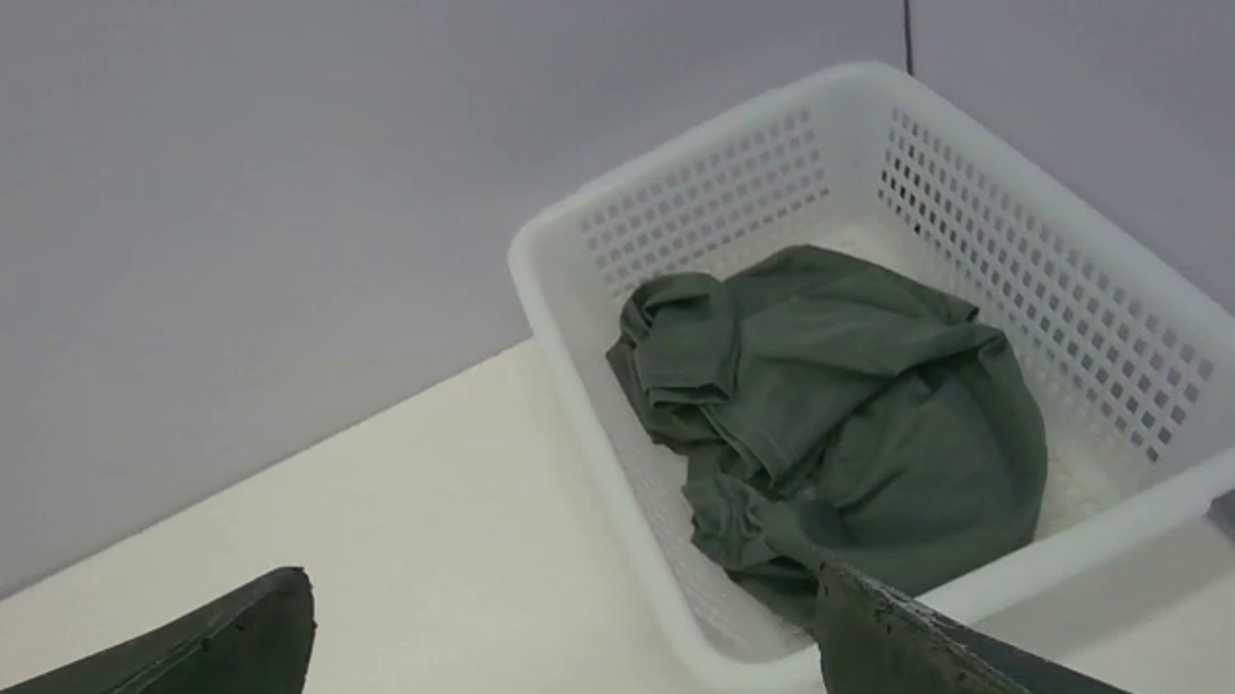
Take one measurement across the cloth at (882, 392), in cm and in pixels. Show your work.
True size ≈ 18.8 cm
Edge pixels: (687, 481), (1004, 337)
Size in pixels = √((1004 − 687)² + (481 − 337)²) = 348 px
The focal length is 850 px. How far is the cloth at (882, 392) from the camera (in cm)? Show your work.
Depth = focal length × true size / size in pixels = 850 × 18.8 / 348 = 45.9 cm
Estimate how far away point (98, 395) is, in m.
0.567
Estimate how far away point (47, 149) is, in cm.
45.5
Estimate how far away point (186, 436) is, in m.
0.611
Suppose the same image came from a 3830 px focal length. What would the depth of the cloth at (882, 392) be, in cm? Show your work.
Depth = focal length × true size / size in pixels = 3830 × 18.8 / 348 = 206.9 cm
